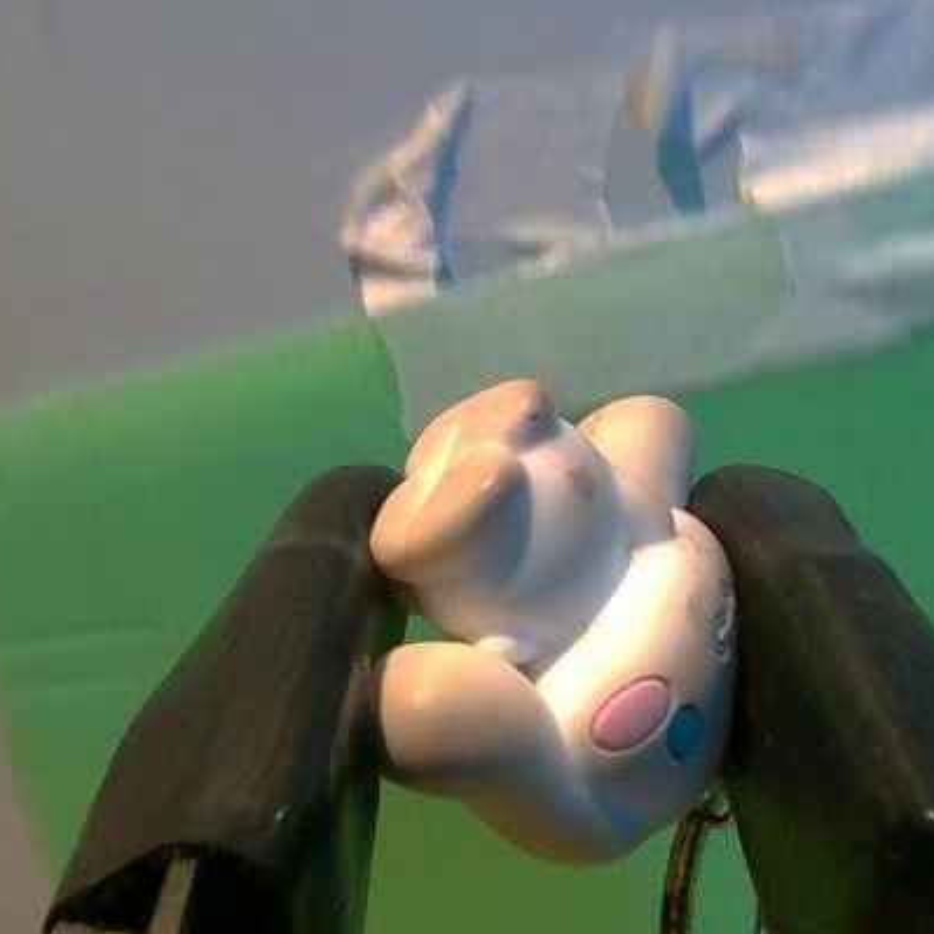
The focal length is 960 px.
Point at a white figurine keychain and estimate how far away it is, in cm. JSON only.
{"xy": [551, 654], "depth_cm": 7.7}
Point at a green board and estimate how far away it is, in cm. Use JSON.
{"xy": [132, 546], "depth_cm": 15.5}
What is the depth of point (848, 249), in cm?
12.5
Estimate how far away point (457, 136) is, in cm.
13.6
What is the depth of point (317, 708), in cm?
6.5
